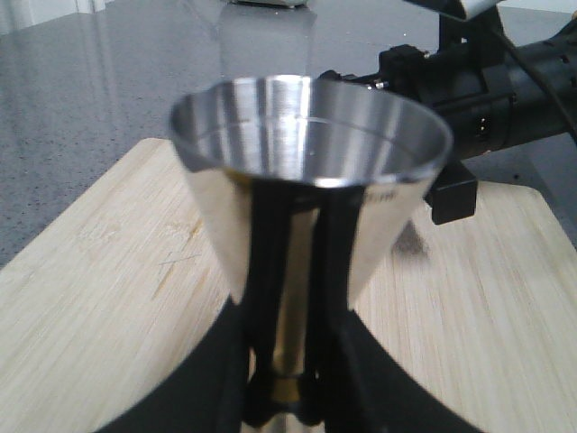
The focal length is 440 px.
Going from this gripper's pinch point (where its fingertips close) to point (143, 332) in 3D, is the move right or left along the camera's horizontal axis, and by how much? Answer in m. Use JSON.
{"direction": "left", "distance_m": 0.058}

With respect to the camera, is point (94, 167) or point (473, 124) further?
point (94, 167)

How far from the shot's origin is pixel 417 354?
178mm

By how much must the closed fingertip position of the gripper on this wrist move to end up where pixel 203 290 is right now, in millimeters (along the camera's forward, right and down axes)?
(84, -38, 9)

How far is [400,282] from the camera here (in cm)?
21.3

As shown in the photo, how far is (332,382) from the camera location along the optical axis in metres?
0.076

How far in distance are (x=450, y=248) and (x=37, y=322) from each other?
19.7 centimetres

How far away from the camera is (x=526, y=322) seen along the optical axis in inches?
7.74

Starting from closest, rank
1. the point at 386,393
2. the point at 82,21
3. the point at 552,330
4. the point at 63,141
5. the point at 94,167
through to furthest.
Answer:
the point at 386,393, the point at 552,330, the point at 94,167, the point at 63,141, the point at 82,21

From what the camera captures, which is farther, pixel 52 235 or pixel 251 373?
pixel 52 235

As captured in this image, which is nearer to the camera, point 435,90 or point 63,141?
point 435,90

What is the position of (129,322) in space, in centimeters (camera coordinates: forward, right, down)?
(18.2, -6.5, 5.1)

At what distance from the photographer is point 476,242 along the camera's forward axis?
24.5 centimetres

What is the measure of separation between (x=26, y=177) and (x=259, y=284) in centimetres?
29.1

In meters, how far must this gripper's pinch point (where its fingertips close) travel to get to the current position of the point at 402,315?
0.095

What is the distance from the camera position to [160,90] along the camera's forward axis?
463 mm

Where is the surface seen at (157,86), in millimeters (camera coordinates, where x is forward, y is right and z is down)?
(476, -140, -119)

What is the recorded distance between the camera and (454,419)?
6.1cm

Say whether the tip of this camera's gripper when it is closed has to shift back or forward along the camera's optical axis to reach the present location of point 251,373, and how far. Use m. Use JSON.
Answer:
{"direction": "back", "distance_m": 0.036}

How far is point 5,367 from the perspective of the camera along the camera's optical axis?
0.529 feet

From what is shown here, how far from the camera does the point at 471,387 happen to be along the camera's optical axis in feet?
0.548

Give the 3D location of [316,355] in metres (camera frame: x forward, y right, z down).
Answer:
(0.083, 0.005, 0.029)

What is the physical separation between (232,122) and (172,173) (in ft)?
0.671

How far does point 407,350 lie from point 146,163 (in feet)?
0.660

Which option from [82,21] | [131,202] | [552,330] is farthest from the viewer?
[82,21]

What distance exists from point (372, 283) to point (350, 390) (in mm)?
143

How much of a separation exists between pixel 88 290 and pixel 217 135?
13.9 cm
